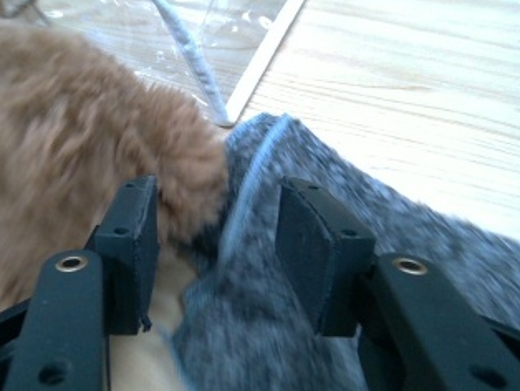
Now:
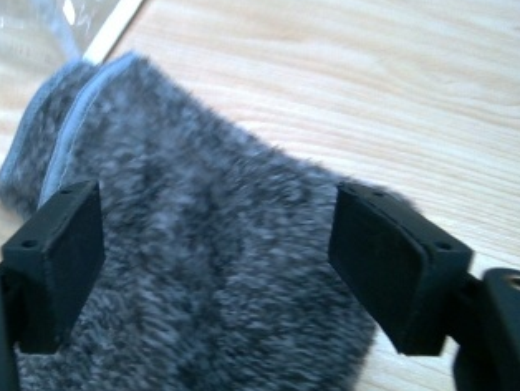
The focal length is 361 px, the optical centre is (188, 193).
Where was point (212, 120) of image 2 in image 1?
[356, 173]
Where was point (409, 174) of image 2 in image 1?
out of view
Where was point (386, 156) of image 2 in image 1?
out of view
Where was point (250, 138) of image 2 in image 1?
[392, 191]
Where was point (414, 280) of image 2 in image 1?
on the gripper
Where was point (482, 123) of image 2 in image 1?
out of view
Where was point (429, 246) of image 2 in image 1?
on the gripper
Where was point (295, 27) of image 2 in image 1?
[424, 75]
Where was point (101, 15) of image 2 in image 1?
[236, 68]
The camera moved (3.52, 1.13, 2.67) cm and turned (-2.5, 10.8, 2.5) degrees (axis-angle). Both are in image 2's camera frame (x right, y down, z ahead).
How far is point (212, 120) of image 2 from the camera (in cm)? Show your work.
Same point in image 1: (356, 173)
Lens distortion: small
Corrected for the turn = (356, 173) rotated by (2.5, -10.8, -2.5) degrees = (278, 153)
Shift in x = 278 − 212 = 66 px
Pixels from centre = 278 − 188 = 90 px
Depth = (focal length × move right − pixels from centre × move ahead) / shift = (361 × 3.52 − 90 × 2.67) / 66 = (1270.72 − 240.3) / 66 = 1030.42 / 66 = 15.6 cm
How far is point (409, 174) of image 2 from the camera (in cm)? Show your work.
Same point in image 1: out of view, so can't triangulate
Depth by eye ≈ 16.6 cm
